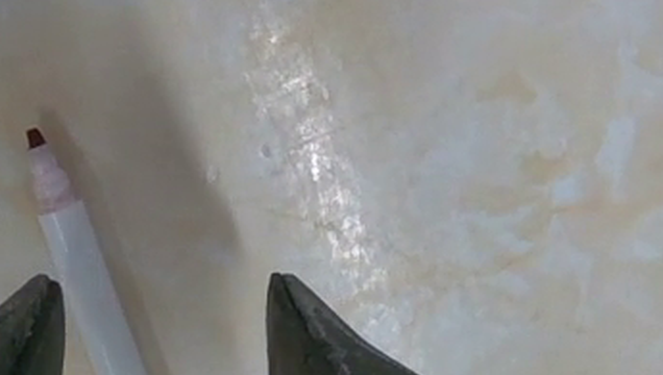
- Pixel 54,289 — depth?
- around 13.1cm
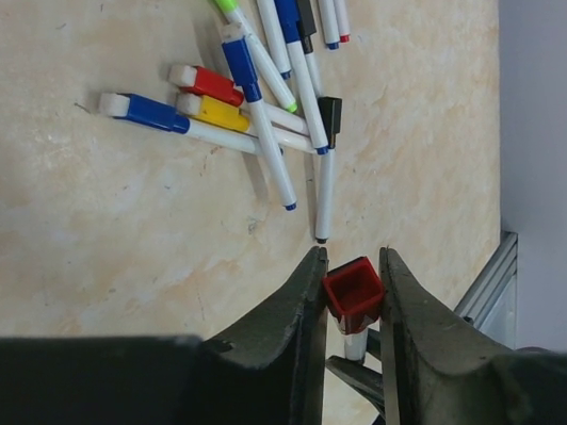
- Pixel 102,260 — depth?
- around 22.7cm
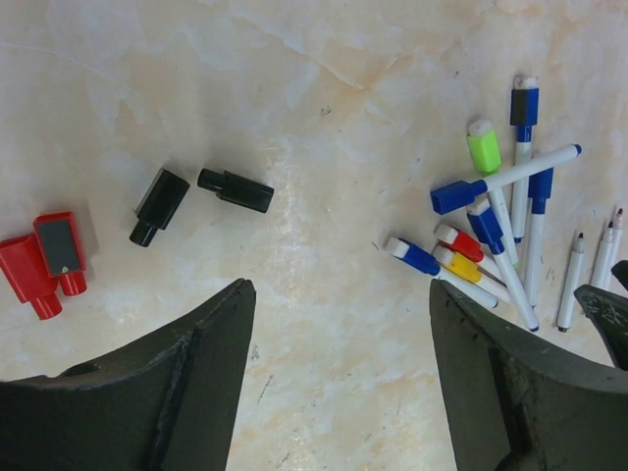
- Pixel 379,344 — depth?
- around 27.2cm
